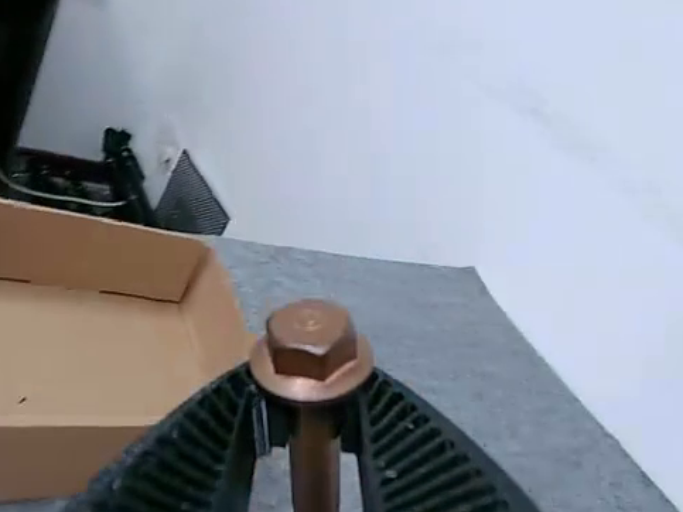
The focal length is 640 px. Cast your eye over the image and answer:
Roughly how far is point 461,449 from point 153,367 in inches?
16.49

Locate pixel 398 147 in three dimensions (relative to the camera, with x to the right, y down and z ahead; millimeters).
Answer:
(80, -154, 915)

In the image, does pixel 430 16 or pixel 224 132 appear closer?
pixel 430 16

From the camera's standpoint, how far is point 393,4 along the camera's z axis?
3.027 feet

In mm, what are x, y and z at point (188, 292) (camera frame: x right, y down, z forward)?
(-129, 30, 539)

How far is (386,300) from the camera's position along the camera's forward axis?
2.380ft

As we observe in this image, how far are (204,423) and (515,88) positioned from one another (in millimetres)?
740

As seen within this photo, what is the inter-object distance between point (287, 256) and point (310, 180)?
1.199ft

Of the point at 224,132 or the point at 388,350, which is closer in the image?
the point at 388,350

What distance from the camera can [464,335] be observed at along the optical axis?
721 mm

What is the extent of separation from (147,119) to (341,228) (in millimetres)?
770

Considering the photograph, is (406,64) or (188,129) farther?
(188,129)

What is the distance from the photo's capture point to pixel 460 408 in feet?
1.98

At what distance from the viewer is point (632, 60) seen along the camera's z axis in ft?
2.18

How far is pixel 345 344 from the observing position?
0.390 ft

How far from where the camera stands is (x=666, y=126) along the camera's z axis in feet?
2.11

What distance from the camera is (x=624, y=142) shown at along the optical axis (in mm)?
675
